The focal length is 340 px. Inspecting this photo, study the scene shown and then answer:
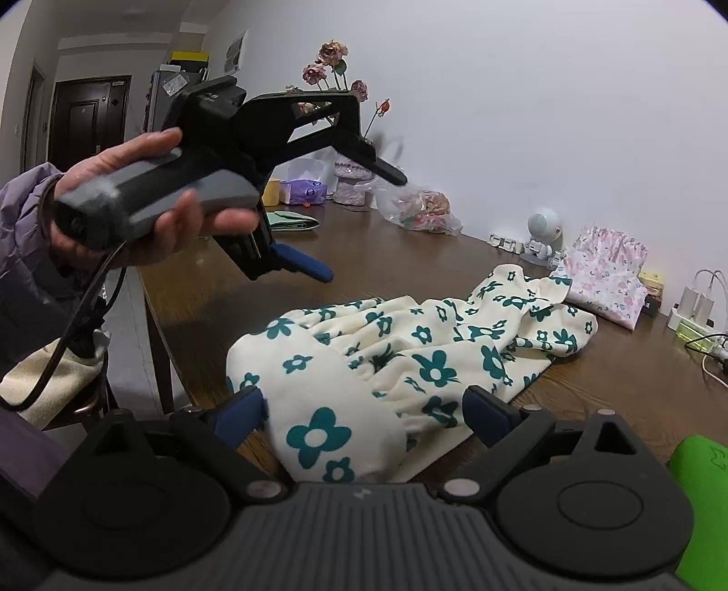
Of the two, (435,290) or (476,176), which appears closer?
(435,290)

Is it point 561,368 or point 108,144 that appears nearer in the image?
point 561,368

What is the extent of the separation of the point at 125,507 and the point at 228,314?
0.277 m

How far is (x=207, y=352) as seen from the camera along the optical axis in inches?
9.52

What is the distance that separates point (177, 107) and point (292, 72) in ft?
5.438

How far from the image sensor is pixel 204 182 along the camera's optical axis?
0.178 m

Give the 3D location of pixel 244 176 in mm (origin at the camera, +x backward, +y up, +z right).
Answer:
(-210, 91, -83)

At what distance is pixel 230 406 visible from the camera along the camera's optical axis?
109 mm

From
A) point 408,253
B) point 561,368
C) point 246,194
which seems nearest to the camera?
point 246,194

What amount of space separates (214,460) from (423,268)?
1.602 feet

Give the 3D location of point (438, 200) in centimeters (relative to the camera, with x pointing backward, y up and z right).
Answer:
(-83.6, 28.0, 19.1)

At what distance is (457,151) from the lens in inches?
34.61

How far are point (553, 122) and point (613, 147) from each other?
0.167 m

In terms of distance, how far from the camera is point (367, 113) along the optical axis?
1.071 m

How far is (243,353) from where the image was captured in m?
0.179

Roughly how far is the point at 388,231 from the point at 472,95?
0.494 m

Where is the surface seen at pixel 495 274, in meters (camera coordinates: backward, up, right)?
(-0.374, 0.040, 0.152)

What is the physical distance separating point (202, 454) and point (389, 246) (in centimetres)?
58.8

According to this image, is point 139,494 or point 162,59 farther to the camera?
point 162,59

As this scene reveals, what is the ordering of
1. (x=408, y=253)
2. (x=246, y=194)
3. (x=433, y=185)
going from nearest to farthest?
1. (x=246, y=194)
2. (x=408, y=253)
3. (x=433, y=185)

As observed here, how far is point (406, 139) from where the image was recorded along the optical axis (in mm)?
1004

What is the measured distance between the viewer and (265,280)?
39.5 centimetres

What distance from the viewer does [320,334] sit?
18.9 cm
